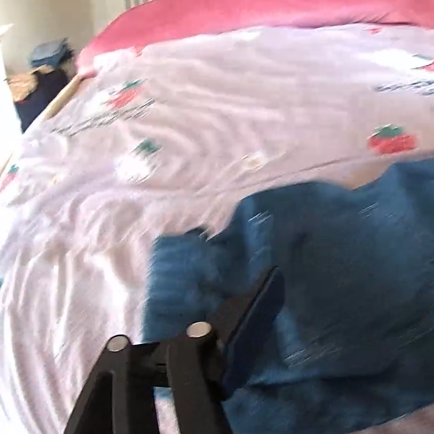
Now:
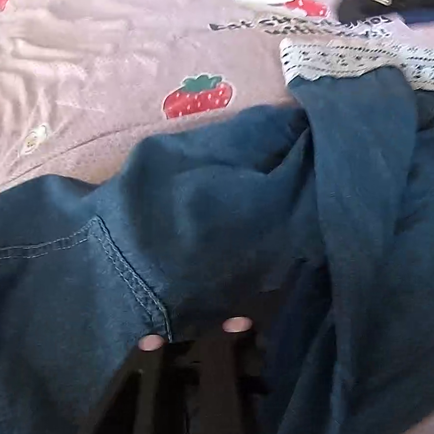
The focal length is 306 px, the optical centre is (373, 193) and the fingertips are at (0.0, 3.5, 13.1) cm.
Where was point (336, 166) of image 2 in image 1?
out of view
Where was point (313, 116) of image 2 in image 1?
out of view
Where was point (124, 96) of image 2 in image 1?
[332, 136]
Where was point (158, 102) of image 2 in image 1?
[363, 143]
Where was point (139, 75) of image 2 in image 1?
[336, 122]
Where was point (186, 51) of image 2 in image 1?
[366, 107]
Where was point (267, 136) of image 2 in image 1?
out of view
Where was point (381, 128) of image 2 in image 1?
out of view
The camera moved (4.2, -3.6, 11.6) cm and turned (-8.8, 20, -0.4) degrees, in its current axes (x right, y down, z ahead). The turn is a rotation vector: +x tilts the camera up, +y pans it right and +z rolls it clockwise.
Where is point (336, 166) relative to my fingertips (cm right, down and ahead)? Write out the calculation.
In image 1: out of view, so can't triangulate
Depth ≈ 14.9 cm
Right of the camera = (x − centre x) × depth ÷ focal length = (336 − 373) × 14.9 ÷ 306 = -1.8 cm
Down from the camera = (y − centre y) × depth ÷ focal length = (166 − 193) × 14.9 ÷ 306 = -1.3 cm
From the fingertips = (right, down, depth) − fingertips = (-1.8, -1.3, 14.9) − (0.0, 3.5, 13.1) = (-1.8, -4.8, 1.8) cm
Would the fingertips close on that exact spot? no
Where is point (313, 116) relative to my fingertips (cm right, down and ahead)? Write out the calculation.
In image 1: out of view, so can't triangulate
Depth ≈ 16.3 cm
Right of the camera ≈ -3.3 cm
Down from the camera ≈ -4.3 cm
From the fingertips = (right, down, depth) − fingertips = (-3.3, -4.3, 16.3) − (0.0, 3.5, 13.1) = (-3.3, -7.8, 3.2) cm
Would the fingertips close on that exact spot? no
